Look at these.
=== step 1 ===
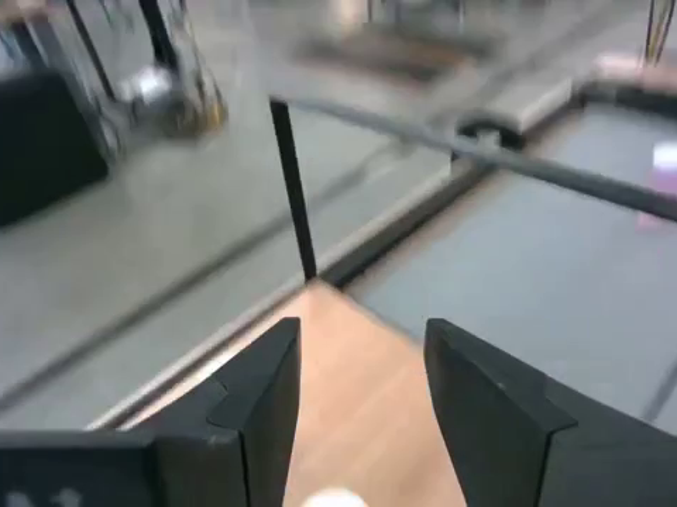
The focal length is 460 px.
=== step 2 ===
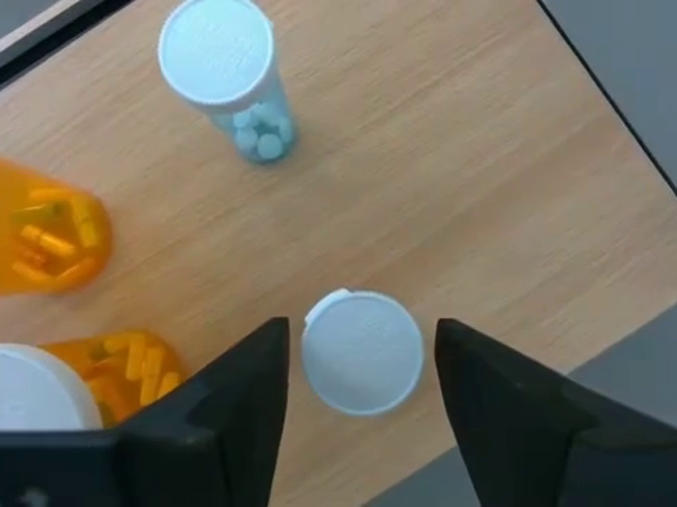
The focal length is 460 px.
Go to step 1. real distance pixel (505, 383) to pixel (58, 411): 5.1 ft
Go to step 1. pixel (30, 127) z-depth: 6.4 ft
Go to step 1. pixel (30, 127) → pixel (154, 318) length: 3.8 ft
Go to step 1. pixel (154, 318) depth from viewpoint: 5.1 ft
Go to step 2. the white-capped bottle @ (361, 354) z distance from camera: 0.3 ft
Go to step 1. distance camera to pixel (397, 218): 1.3 ft
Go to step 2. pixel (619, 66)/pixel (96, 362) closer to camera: pixel (96, 362)
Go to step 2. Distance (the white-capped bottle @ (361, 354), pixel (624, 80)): 0.6 ft
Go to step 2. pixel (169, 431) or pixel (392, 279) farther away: pixel (392, 279)
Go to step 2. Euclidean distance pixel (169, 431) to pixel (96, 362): 0.4 ft
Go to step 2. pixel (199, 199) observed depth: 0.5 ft
